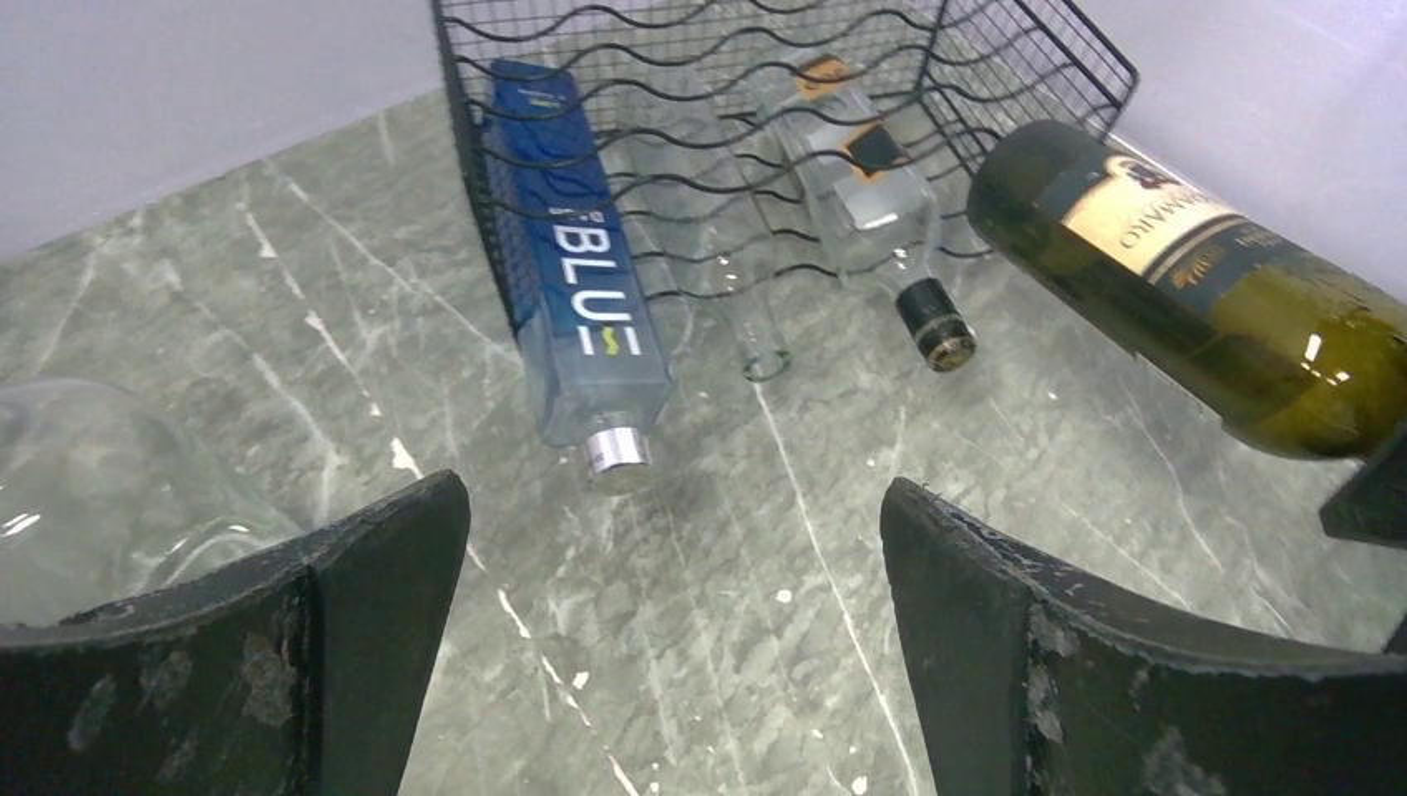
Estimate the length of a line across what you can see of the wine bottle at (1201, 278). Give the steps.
Physical span: about 7.1 cm
Edges: (1153, 364), (1238, 214)
Span in pixels = sqrt((1238 - 1153)^2 + (364 - 214)^2) = 172 px
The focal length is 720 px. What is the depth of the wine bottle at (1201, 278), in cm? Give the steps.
Depth = focal length * physical span / span in pixels = 720 * 7.1 / 172 = 29.7 cm
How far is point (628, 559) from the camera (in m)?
0.385
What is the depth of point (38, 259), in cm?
46.5
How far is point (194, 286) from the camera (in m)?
0.462
